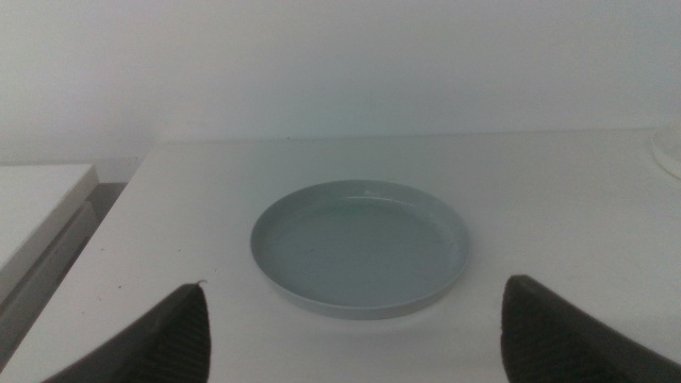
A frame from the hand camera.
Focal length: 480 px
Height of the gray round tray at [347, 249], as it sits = 17mm.
